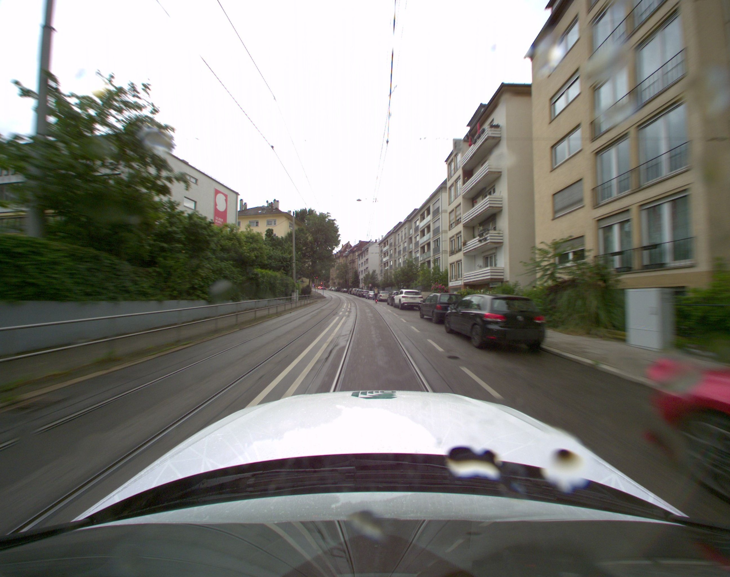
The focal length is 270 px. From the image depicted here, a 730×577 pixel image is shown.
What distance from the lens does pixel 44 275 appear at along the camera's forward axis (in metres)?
6.62

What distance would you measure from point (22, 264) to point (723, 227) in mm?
17988

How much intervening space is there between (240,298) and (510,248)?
19.1 meters

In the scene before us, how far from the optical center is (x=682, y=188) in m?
8.34

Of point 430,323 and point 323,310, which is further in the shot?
point 323,310

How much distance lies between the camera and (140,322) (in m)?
9.42

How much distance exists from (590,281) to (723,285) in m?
2.77

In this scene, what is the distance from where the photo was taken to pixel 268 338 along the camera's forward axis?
8742 mm

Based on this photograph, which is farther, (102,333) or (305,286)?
(305,286)

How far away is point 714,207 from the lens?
25.4 ft

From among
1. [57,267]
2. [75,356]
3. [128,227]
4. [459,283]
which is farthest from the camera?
[459,283]

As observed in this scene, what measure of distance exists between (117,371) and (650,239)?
608 inches

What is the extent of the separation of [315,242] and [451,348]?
185 ft

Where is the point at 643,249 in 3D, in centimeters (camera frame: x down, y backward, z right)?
(-130, -953, 953)

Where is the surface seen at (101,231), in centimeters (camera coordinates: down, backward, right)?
(-168, -842, -828)

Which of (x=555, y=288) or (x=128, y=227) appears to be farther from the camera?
(x=555, y=288)

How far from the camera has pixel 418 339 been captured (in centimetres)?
826

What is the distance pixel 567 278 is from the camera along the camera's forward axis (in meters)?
10.7

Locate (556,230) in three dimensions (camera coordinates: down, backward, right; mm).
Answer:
(-3146, -15439, 10531)

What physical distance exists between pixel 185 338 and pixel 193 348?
4.50 ft

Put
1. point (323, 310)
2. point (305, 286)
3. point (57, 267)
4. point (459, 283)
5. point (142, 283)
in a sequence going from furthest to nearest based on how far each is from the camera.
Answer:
point (305, 286) → point (459, 283) → point (323, 310) → point (142, 283) → point (57, 267)

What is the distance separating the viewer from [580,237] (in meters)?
13.8

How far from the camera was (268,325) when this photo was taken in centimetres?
1184
